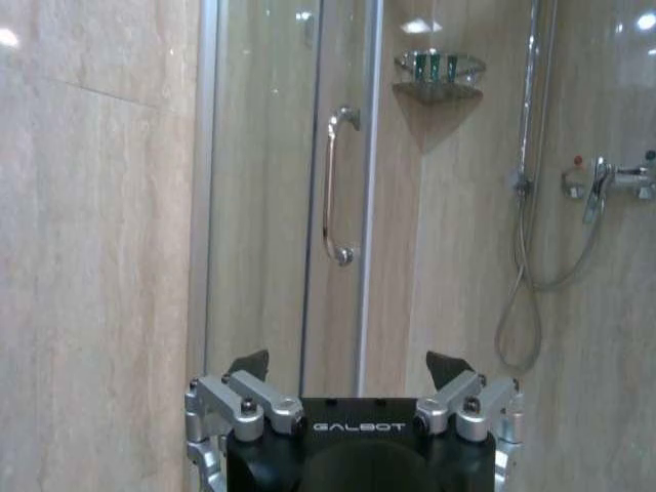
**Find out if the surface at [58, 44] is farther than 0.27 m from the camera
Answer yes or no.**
yes

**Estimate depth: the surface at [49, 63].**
0.541 m

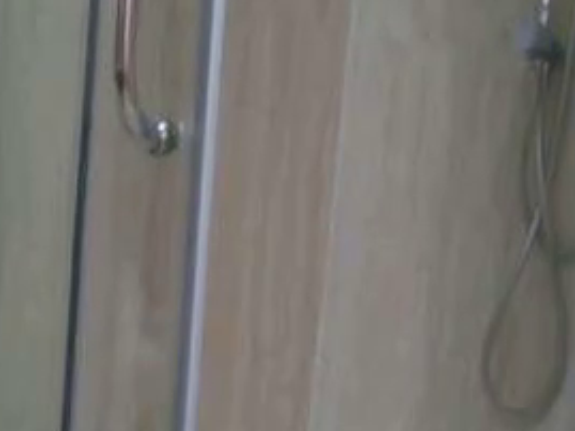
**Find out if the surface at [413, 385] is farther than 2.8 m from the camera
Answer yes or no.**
no

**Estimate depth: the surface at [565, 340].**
1.004 m

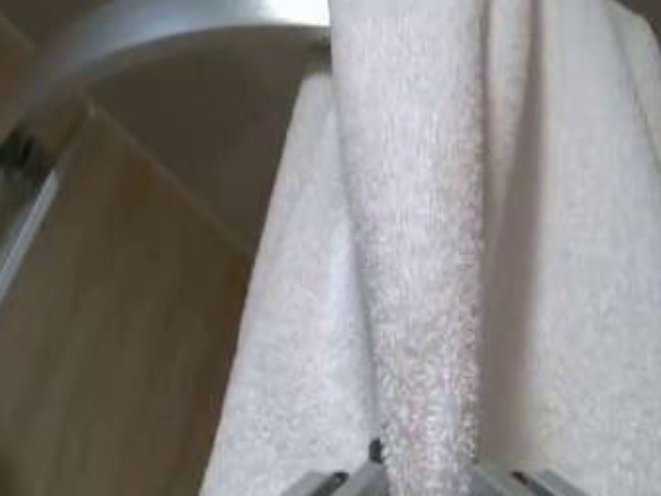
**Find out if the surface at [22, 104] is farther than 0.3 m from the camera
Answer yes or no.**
yes

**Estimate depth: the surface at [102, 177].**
1.049 m

